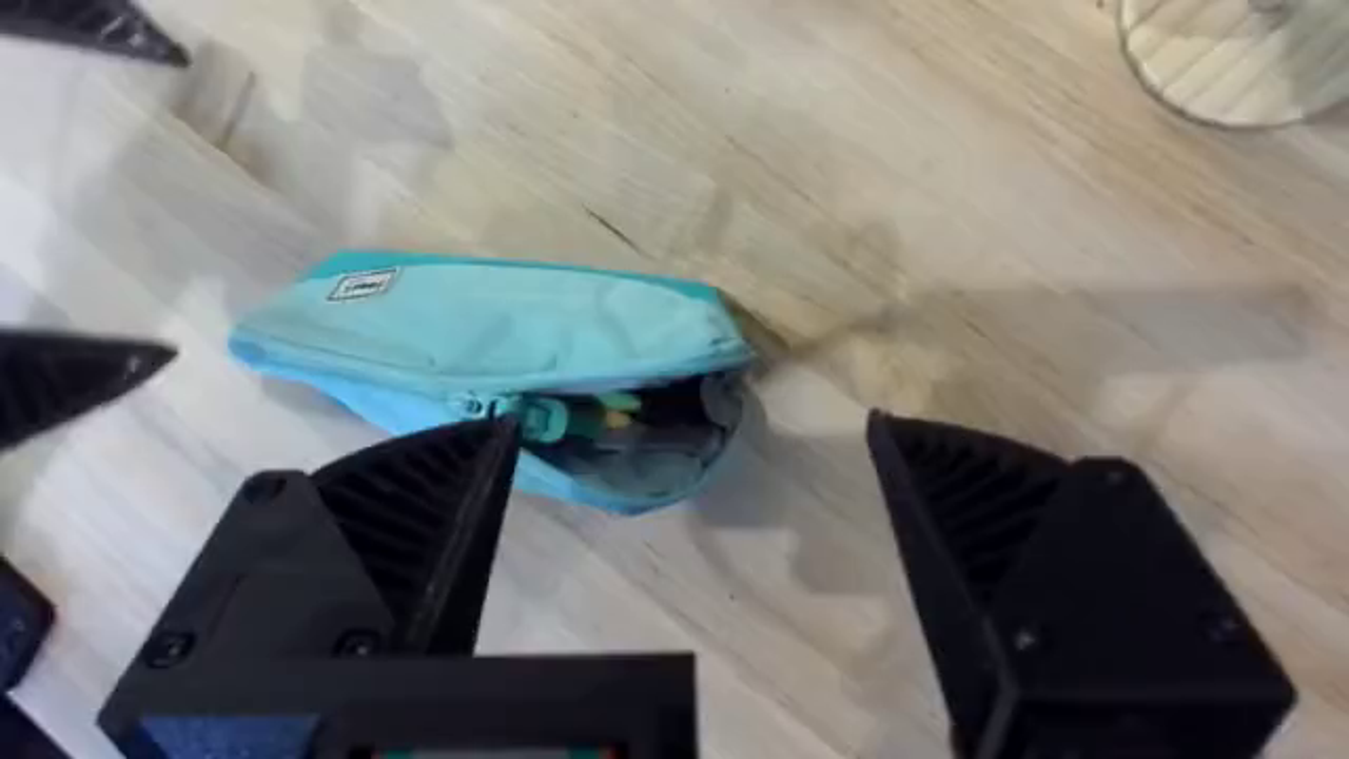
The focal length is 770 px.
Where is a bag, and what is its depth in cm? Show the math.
Position in the image: (437, 338)
Edge pixels: (234, 329), (742, 411)
Span in pixels = √((742 - 234)² + (411 - 329)²) = 515 px
Actual span ≈ 22.3 cm
Distance = focal length · actual span / span in pixels = 770 · 22.3 / 515 = 33.3 cm
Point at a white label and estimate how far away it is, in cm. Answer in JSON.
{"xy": [367, 283], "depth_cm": 35.5}
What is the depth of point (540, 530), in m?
0.387
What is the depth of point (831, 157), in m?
0.346
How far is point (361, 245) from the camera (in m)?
0.403
